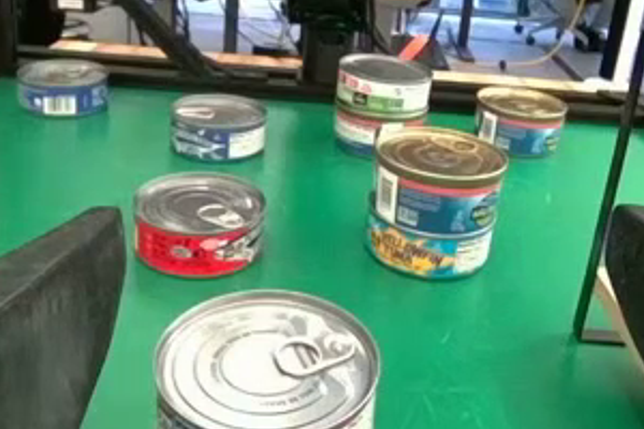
If the camera focused exactly on the silver-lidded can @ x=269, y=365, would the red-sided can @ x=198, y=211 be blurred because it lies in front of the focus or behind the focus?
behind the focus
Tearing strips off a print of this image starting at its top, which of the red-sided can @ x=198, y=211 or the silver-lidded can @ x=269, y=365 is torn away first?
the red-sided can
Suppose the silver-lidded can @ x=269, y=365 and the red-sided can @ x=198, y=211 were aligned directly in front of the lens, one behind the other. Which would hide the other, the silver-lidded can @ x=269, y=365 or the red-sided can @ x=198, y=211?
the silver-lidded can
